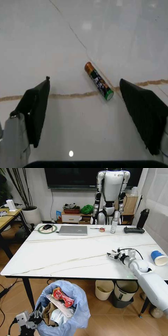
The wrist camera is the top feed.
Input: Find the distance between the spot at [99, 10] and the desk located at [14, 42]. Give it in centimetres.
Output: roughly 16.0 centimetres
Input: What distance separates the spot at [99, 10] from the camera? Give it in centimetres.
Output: roughly 22.4 centimetres
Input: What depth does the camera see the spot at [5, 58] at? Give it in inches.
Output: roughly 5.7 inches
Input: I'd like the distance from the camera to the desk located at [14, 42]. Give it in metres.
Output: roughly 0.166 metres
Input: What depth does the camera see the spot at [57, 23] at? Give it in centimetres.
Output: roughly 19.6 centimetres
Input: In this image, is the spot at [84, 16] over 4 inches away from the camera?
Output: yes
